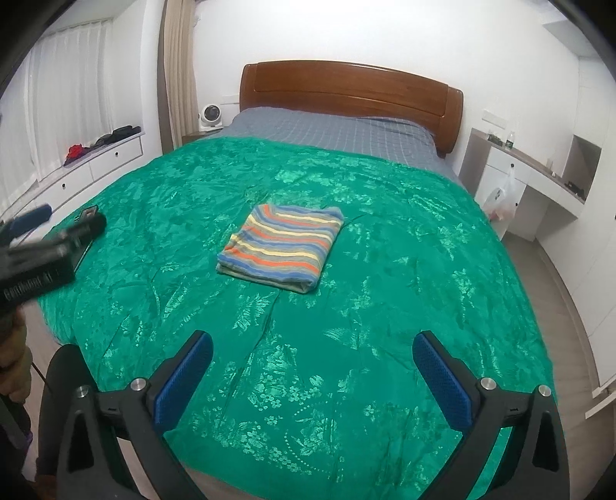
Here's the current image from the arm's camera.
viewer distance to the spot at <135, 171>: 0.782 m.
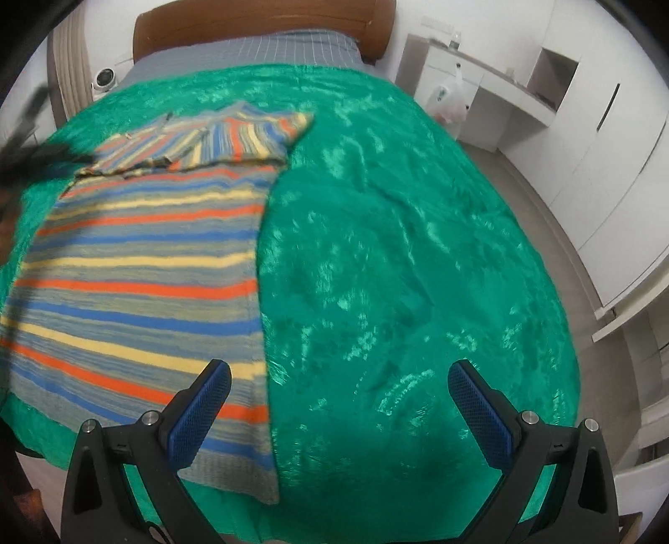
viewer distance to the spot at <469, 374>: 0.090 m.
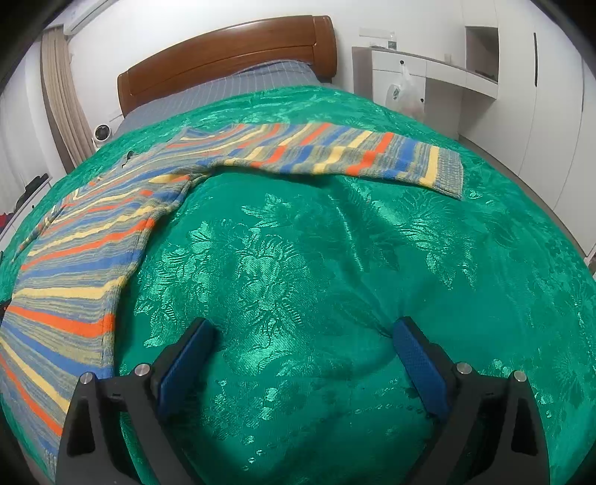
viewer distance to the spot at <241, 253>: 0.123 m.
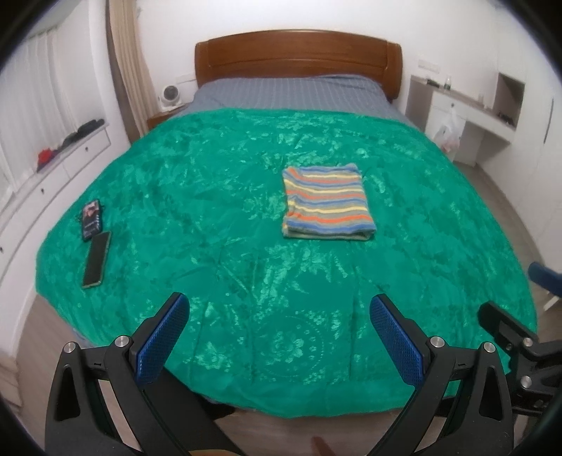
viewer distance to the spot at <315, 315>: 0.292 m.
